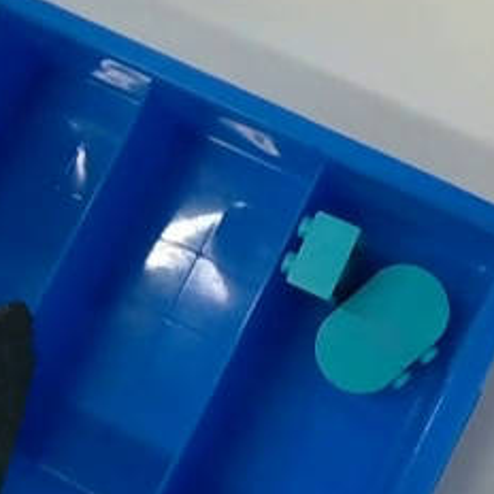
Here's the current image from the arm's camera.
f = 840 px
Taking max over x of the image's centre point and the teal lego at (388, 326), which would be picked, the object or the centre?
The object

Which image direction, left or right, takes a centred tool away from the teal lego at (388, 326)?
Left

